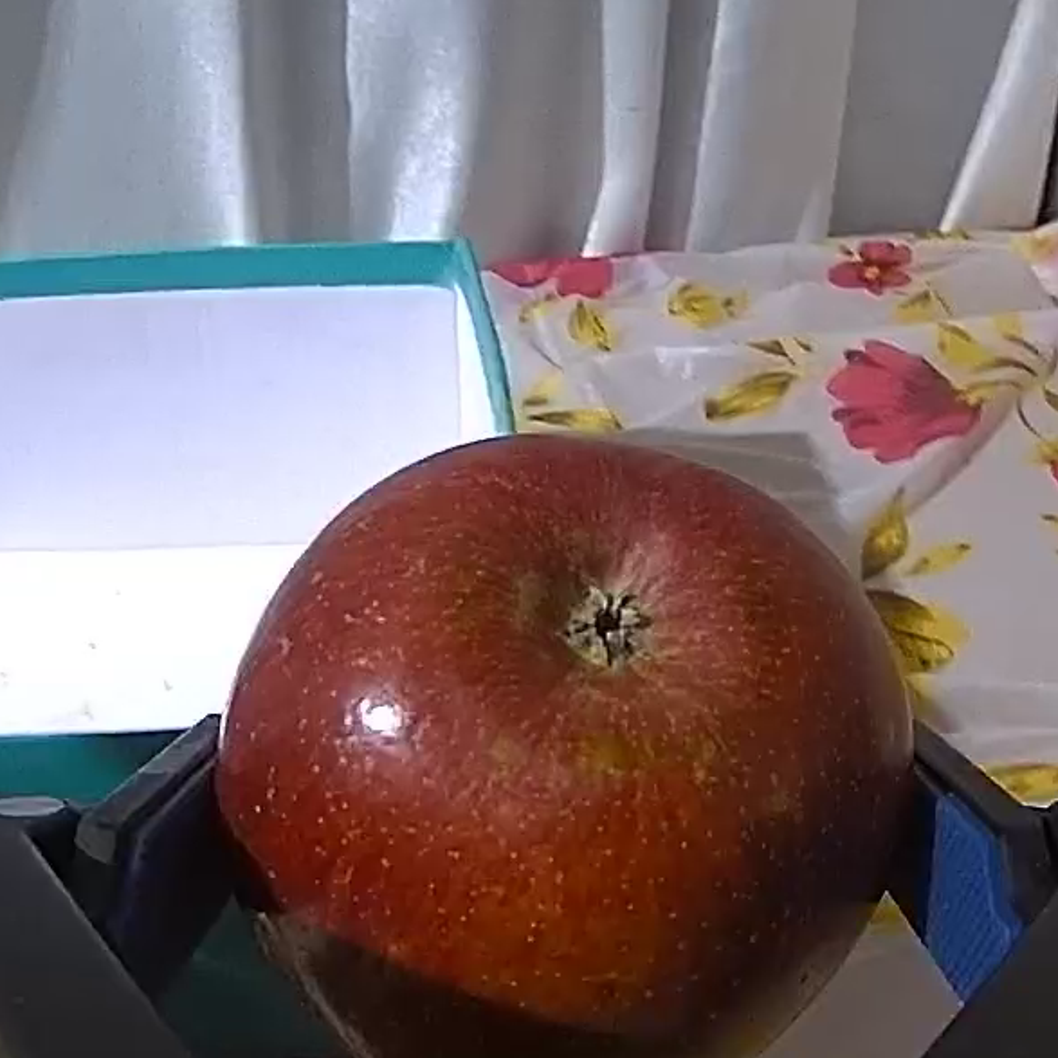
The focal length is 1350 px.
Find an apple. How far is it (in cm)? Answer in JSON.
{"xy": [563, 738], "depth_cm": 9.8}
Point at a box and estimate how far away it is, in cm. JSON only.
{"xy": [2, 501], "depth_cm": 42.7}
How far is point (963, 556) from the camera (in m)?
0.447
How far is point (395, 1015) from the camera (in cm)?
10.0
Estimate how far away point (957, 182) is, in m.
0.681
